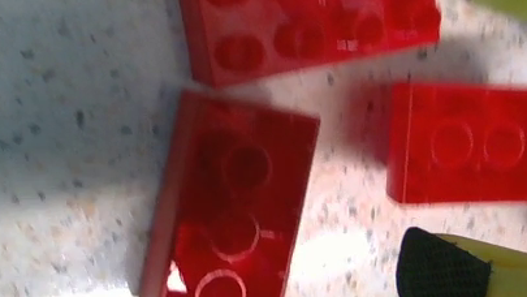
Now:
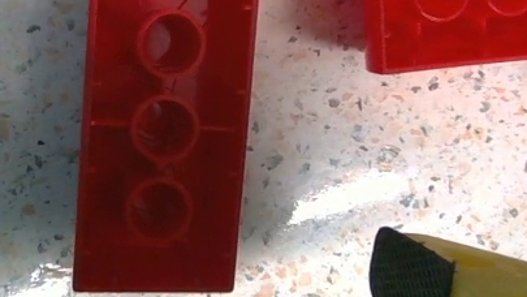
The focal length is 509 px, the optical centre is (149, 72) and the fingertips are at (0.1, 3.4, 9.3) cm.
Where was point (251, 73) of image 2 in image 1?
[304, 198]
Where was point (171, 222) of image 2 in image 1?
out of view
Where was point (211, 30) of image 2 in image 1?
[277, 161]
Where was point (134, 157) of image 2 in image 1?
[205, 252]
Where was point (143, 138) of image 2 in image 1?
[216, 240]
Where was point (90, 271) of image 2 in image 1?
out of view
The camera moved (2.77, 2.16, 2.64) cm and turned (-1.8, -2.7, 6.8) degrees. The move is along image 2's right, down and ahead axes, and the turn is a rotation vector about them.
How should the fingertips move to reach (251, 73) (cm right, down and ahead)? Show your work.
In image 1: (304, 198)
Lens distortion: small
With the camera's turn undone = (304, 198) rotated by (1.8, 2.7, -6.8) degrees = (343, 162)
Parallax in x = 343 - 251 = 92 px
Pixels from centre = 343 - 149 = 194 px
Depth = (focal length * move right - pixels from centre * move ahead) / parallax = (509 * 2.77 - 194 * 2.64) / 92 = (1409.93 - 512.16) / 92 = 897.77 / 92 = 9.8 cm
Right of the camera = (x - centre x) * depth / focal length = (251 - 149) * 9.8 / 509 = 2.0 cm
Down from the camera = (y - centre y) * depth / focal length = (73 - 72) * 9.8 / 509 = 0.0 cm
Offset = (right, down, depth) - fingertips = (2.0, 0.0, 9.8) - (0.1, 3.4, 9.3) = (1.9, -3.4, 0.5) cm
If I closed now, would that point be between the fingertips? no
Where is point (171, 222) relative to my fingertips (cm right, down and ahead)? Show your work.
In image 1: out of view, so can't triangulate
Depth by eye: about 10.0 cm
Right of the camera = (x - centre x) * depth / focal length = (171 - 149) * 10.0 / 509 = 0.4 cm
Down from the camera = (y - centre y) * depth / focal length = (222 - 72) * 10.0 / 509 = 2.9 cm
Offset = (right, down, depth) - fingertips = (0.4, 2.9, 10.0) - (0.1, 3.4, 9.3) = (0.3, -0.5, 0.7) cm
If I closed now, would that point be between the fingertips? maybe
